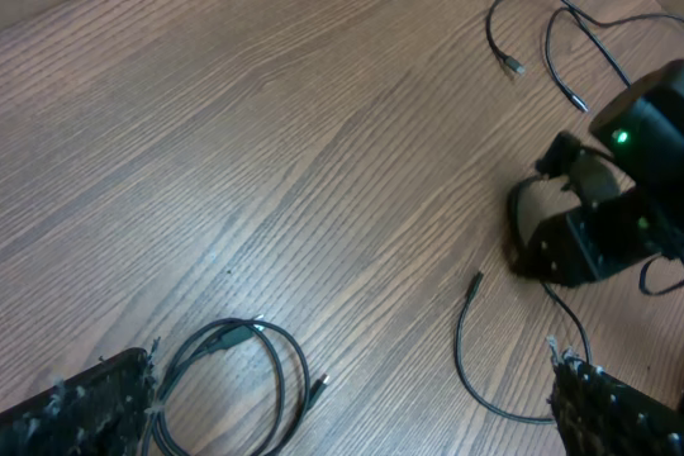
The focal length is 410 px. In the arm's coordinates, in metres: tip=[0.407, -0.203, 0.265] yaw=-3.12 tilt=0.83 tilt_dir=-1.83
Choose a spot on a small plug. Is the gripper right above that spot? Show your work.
Small plug: at (319, 386)
Going straight down, the gripper lands at: (261, 370)
Gap right in the picture ~ 0.049 m
Gap up in the picture ~ -0.013 m
Picture right, in the arm's axes = (cos(yaw), sin(yaw)) = (cos(-3.12), sin(-3.12)) = (-1.000, -0.022)
Picture up, in the arm's axes = (-sin(yaw), cos(yaw)) = (0.022, -1.000)
Move = gap right * picture right + gap up * picture up = 0.049 * (-1.000, -0.022) + (-0.013) * (0.022, -1.000) = (-0.049, 0.012) m
Goal = tip + move = (0.407, -0.203) + (-0.049, 0.012) = (0.358, -0.191) m
Length of the move = sqrt((-0.049)**2 + 0.012**2) = 0.050 m
Lined up (within 0.02 m)? 0.050 >= 0.02, so no
